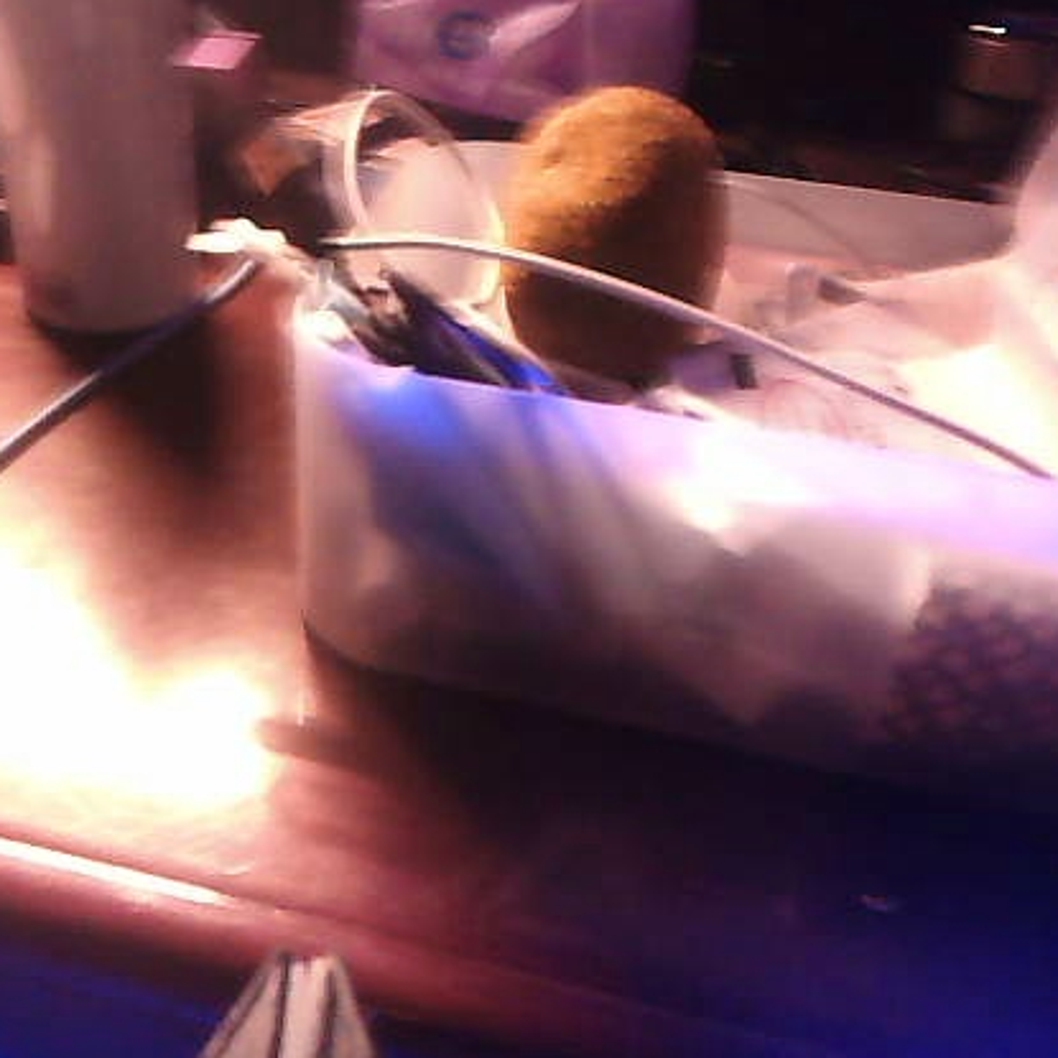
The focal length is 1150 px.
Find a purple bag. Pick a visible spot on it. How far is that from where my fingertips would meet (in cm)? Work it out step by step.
Where the fingertips would meet: at (306, 974), depth: about 9.5 cm
Purple bag: at (485, 16), depth: about 53.8 cm
Forward = object depth - fingertip depth = 53.8 - 9.5 = 44.3 cm
Right of the fingertips: about 4.0 cm
Down from the fingertips: about -26.7 cm
Distance = sqrt(forward^2 + right^2 + down^2) = sqrt(44.3^2 + 4.0^2 + (-26.7)^2) = 51.9 cm
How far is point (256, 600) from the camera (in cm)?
30.3
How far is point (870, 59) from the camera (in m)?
0.654
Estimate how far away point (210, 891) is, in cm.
23.2
